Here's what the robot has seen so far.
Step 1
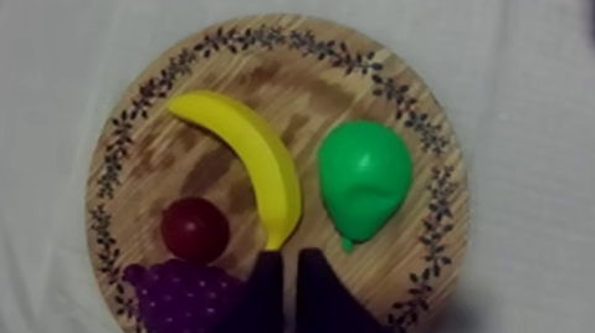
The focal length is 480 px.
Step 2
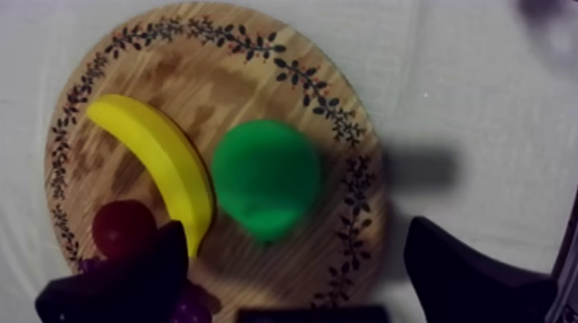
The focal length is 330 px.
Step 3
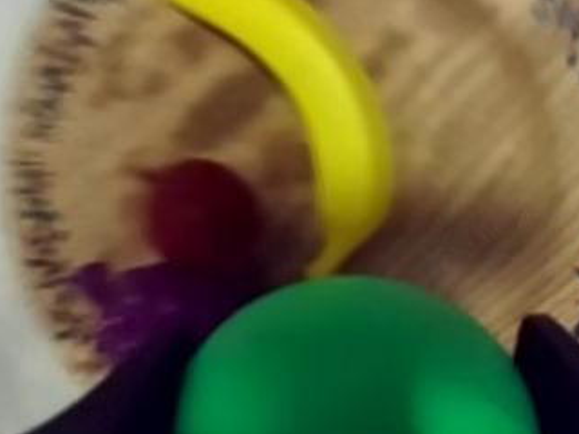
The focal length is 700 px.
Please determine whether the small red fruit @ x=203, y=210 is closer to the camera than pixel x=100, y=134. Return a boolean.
True
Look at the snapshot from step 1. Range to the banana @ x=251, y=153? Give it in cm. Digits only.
35.7
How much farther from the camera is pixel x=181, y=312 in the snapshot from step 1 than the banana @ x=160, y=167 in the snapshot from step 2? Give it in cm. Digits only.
11.7
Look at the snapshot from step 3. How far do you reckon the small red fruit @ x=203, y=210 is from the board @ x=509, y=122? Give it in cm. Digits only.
14.2
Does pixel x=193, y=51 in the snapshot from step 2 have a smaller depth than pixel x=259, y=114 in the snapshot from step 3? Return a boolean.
True
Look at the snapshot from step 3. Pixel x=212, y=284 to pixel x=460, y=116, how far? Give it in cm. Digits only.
13.5
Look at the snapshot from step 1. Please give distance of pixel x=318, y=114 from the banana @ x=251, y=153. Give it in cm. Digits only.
6.8
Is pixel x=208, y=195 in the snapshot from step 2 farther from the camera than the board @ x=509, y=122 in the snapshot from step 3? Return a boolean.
False
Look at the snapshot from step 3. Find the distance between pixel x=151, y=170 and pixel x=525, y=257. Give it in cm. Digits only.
18.6
